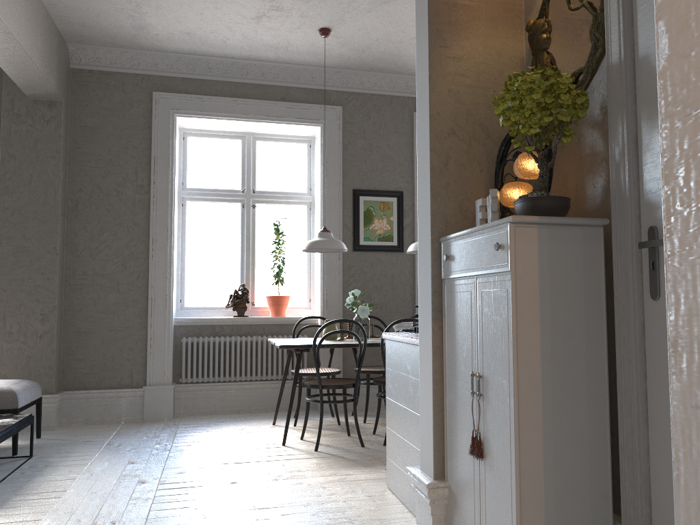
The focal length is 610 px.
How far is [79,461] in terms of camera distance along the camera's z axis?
3957 mm

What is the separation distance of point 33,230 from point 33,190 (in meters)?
0.34

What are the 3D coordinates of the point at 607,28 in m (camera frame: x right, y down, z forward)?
(0.79, -0.80, 2.06)

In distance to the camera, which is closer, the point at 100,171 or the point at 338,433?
the point at 338,433

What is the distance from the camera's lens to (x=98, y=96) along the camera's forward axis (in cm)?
545

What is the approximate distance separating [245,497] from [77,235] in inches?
127

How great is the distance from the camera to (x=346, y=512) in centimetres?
296

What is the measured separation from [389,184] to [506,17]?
11.2ft

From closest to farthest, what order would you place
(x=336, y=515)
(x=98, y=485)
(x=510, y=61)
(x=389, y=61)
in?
(x=510, y=61) → (x=336, y=515) → (x=98, y=485) → (x=389, y=61)

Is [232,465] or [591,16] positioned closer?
[591,16]

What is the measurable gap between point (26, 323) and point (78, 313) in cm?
41

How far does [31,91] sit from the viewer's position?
4.97m

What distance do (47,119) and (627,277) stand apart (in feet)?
16.3

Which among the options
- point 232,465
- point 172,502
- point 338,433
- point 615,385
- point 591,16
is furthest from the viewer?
point 338,433

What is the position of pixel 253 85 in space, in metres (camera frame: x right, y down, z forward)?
(-1.17, -1.70, 5.81)

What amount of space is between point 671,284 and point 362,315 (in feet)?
13.3

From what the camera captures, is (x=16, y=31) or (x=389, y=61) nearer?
(x=16, y=31)

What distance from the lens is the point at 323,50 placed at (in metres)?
5.46

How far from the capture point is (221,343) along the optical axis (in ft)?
18.6

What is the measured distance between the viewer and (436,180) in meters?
2.58

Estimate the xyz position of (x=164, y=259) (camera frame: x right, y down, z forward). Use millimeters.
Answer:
(-1912, -28, 5468)

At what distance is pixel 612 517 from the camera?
6.41ft

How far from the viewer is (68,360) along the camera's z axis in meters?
5.24
